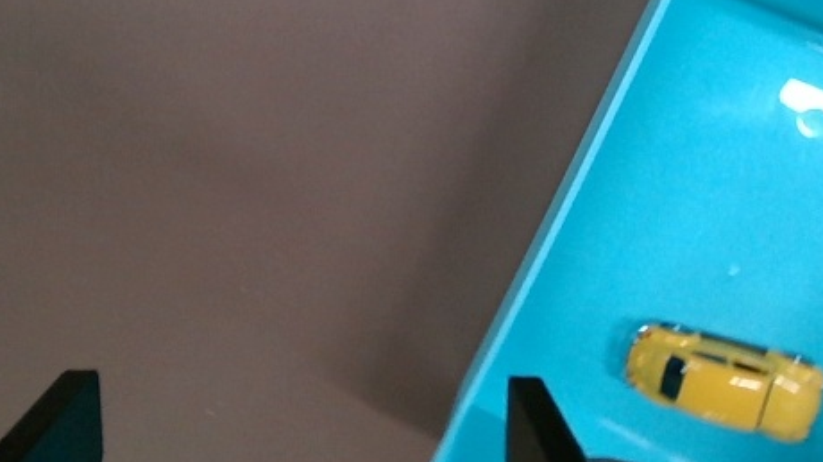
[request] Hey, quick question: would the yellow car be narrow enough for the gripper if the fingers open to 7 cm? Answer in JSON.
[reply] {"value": true}
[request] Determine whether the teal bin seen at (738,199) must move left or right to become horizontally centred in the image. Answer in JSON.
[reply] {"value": "left"}
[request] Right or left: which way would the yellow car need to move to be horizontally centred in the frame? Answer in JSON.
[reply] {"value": "left"}
